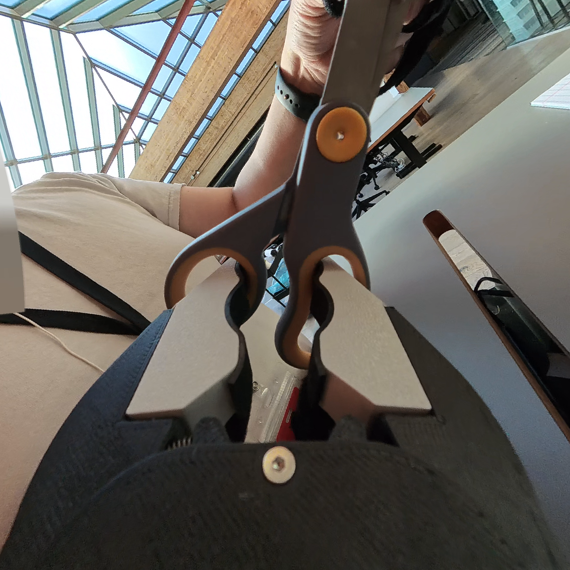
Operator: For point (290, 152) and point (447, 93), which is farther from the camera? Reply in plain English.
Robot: Depth comparison of point (290, 152) and point (447, 93): the farther is point (447, 93).
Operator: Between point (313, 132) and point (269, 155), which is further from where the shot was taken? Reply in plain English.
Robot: Of the pair point (269, 155) and point (313, 132), the one farther out is point (269, 155).
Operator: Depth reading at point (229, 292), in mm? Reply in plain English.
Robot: In this image, the depth of point (229, 292) is roughly 100mm.
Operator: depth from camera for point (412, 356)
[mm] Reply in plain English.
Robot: Point (412, 356) is at a depth of 77mm.
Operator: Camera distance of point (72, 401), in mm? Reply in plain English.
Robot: The range from the camera to point (72, 401) is 231mm.
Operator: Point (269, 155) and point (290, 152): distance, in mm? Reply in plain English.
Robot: A string stretched from point (269, 155) to point (290, 152) would measure 30mm.
